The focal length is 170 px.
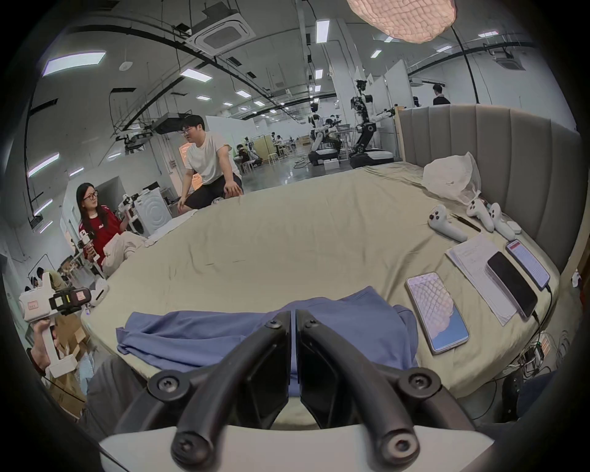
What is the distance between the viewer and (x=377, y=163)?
2.235m

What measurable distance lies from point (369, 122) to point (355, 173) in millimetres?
1877

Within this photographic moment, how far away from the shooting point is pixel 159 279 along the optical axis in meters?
0.499

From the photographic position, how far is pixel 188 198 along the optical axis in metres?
1.453

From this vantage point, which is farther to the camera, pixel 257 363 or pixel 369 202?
pixel 369 202

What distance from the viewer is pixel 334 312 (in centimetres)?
25.1

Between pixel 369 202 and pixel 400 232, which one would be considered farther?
pixel 369 202

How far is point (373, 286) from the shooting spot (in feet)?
0.975

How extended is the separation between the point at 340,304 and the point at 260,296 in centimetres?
17.0

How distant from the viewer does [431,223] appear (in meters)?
0.377

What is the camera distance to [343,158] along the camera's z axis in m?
3.700

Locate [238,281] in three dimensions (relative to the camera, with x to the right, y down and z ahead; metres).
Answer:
(-0.138, 0.111, 0.405)

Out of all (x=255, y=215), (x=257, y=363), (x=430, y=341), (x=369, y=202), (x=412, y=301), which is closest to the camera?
(x=257, y=363)

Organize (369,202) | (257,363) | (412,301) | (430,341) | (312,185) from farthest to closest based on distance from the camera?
(312,185) > (369,202) > (412,301) > (430,341) > (257,363)

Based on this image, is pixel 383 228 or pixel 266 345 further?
pixel 383 228

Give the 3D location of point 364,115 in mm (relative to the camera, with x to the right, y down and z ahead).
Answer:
(1017, -1780, 2048)

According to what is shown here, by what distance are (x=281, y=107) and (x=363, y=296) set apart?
7.550m

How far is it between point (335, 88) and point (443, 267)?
20.382 ft

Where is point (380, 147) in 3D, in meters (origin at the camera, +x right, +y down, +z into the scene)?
(2.060, -2.146, 3.570)

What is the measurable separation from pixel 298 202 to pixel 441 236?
566 millimetres

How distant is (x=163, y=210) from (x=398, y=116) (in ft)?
10.625

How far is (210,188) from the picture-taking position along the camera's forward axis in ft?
4.970

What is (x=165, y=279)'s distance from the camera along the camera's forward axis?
0.490m
